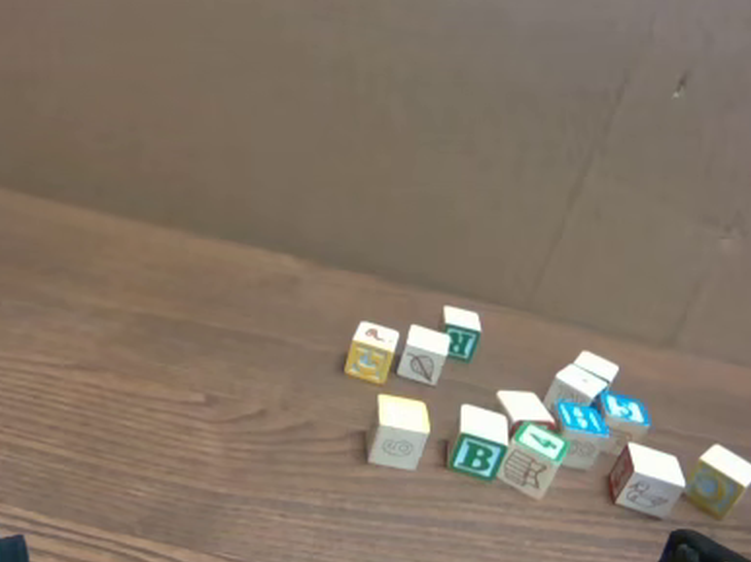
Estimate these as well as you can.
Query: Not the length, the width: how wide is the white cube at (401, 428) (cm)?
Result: 3.1 cm
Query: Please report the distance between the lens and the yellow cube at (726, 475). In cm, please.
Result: 39.5 cm
